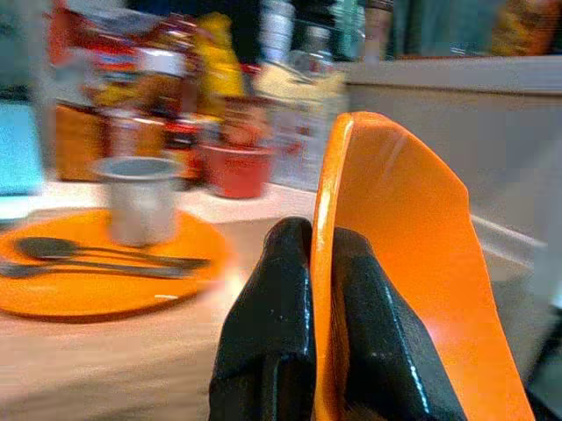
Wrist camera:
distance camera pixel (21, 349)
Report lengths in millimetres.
234 mm
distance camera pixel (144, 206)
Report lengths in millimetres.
371 mm
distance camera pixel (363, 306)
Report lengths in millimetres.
63 mm
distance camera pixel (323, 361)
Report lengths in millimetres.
65 mm
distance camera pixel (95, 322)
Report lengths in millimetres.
265 mm
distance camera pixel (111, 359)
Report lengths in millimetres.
237 mm
